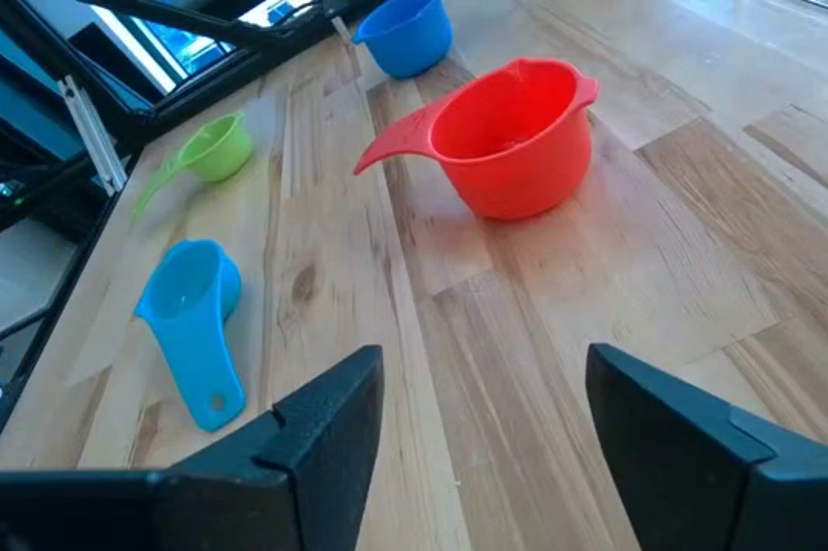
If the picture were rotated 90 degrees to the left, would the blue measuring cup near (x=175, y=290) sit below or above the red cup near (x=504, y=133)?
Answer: below
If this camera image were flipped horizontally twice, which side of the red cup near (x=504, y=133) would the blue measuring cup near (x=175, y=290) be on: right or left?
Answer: left
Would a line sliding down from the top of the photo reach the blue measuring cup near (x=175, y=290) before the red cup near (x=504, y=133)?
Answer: no
